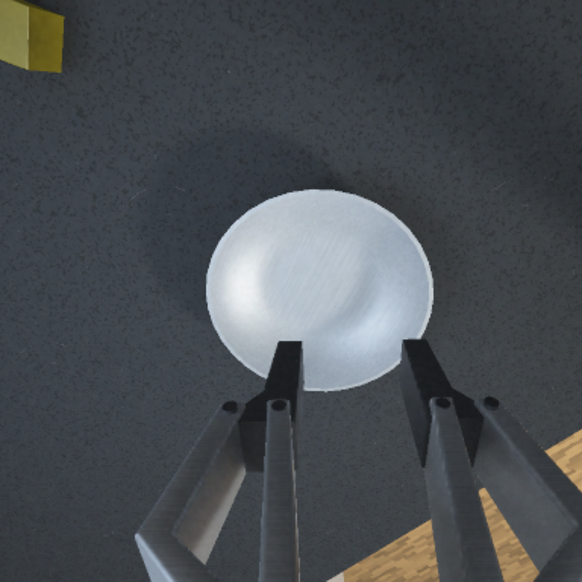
Input: Which is in closer range of the fingertips, the block at pixel [15, 34] or the bowl at pixel [320, 287]?
A) the block
B) the bowl
Output: B) the bowl
Input: How much must you move, and which ways, to put your fingers on the surface at [222, 147]?
A) right: 0.08 meters / up: 0.07 meters / forward: 0.15 meters
B) left: 0.08 meters / up: 0.07 meters / forward: 0.15 meters
C) left: 0.08 meters / down: 0.07 meters / forward: 0.15 meters
D) right: 0.08 meters / down: 0.07 meters / forward: 0.15 meters
Output: B) left: 0.08 meters / up: 0.07 meters / forward: 0.15 meters
Input: How far ahead of the fingertips, along the gripper's axis, is the surface at [394, 390]?
A) 0.15 meters
B) 0.39 meters
C) 0.24 meters
Output: A) 0.15 meters
Input: Measure the sideways offset of the surface at [394, 390] from the jaws.
A) left: 0.05 meters
B) right: 0.05 meters
Output: B) right: 0.05 meters
